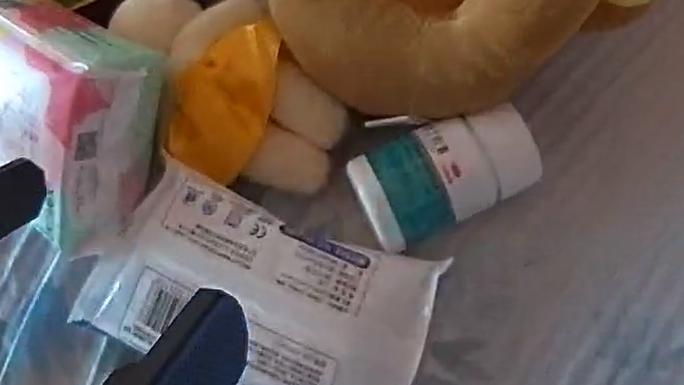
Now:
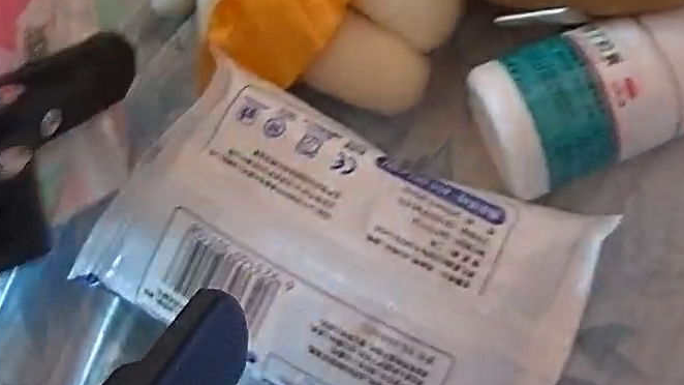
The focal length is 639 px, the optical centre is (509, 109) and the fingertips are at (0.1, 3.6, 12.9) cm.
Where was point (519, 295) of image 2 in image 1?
[382, 317]
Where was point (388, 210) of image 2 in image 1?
[288, 261]
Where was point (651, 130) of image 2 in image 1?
[476, 199]
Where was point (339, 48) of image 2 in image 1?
[265, 148]
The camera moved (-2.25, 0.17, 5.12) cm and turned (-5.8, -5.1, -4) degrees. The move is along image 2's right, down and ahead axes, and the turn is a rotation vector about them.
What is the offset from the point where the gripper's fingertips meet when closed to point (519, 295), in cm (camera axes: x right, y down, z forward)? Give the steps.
Same point in image 1: (382, 317)
Lens distortion: too large to triangulate
Depth by eye ≈ 12.5 cm
Right of the camera = (x − centre x) × depth ÷ focal length = (519 − 509) × 12.5 ÷ 639 = 0.2 cm
Down from the camera = (y − centre y) × depth ÷ focal length = (295 − 109) × 12.5 ÷ 639 = 3.6 cm
Offset = (right, down, depth) − fingertips = (0.2, 3.6, 12.5) − (0.1, 3.6, 12.9) = (0.1, 0.0, -0.4) cm
Between the fingers? yes
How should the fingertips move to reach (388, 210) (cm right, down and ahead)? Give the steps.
Same point in image 1: (288, 261)
Lens distortion: too large to triangulate
Depth by eye ≈ 12.6 cm
Right of the camera = (x − centre x) × depth ÷ focal length = (388 − 509) × 12.6 ÷ 639 = -2.4 cm
Down from the camera = (y − centre y) × depth ÷ focal length = (210 − 109) × 12.6 ÷ 639 = 2.0 cm
Offset = (right, down, depth) − fingertips = (-2.4, 2.0, 12.6) − (0.1, 3.6, 12.9) = (-2.5, -1.6, -0.3) cm
Between the fingers? maybe
